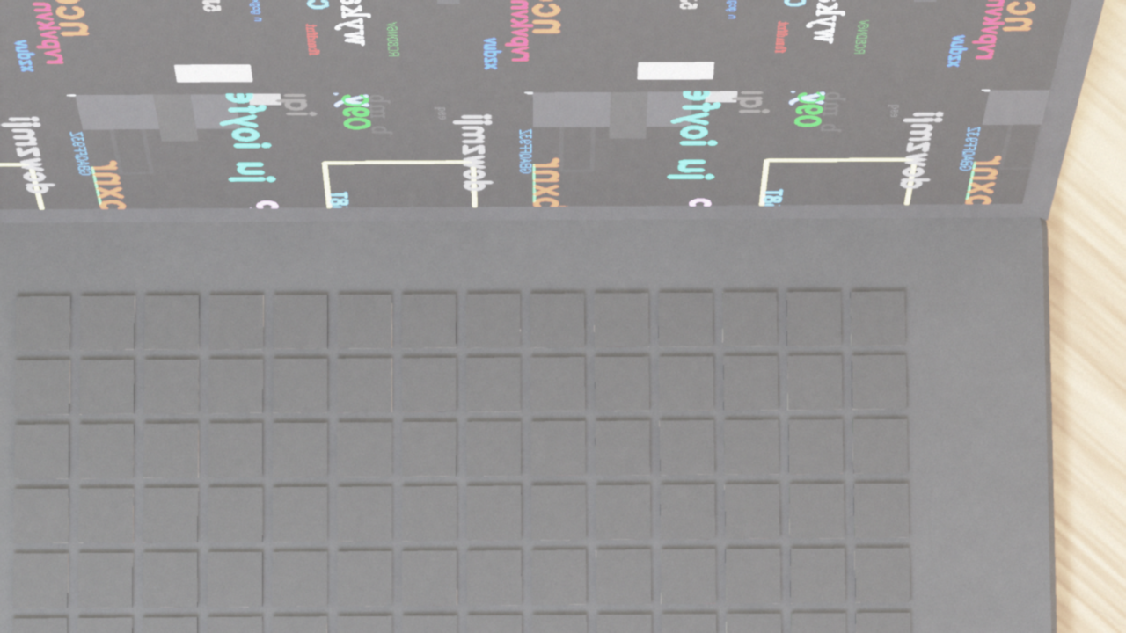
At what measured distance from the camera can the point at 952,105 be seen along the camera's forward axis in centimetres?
101.6

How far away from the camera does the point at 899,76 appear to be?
3.284ft

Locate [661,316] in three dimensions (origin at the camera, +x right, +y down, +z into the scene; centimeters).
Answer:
(2.9, 0.0, 107.0)

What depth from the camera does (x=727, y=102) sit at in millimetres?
1013

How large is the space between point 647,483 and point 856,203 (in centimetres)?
10.3

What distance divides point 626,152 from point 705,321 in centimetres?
6.3

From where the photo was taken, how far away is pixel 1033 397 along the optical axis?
106.9cm

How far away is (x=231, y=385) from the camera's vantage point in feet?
3.50

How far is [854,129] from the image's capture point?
3.370ft

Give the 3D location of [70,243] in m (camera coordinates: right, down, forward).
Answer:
(-0.146, -0.022, 1.072)

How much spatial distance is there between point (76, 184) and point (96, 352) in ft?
0.17

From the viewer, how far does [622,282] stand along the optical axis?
1072 mm

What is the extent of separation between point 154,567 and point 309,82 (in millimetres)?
159

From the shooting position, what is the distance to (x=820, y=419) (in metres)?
1.07

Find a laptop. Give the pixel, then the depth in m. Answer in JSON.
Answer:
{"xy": [530, 314], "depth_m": 1.070}
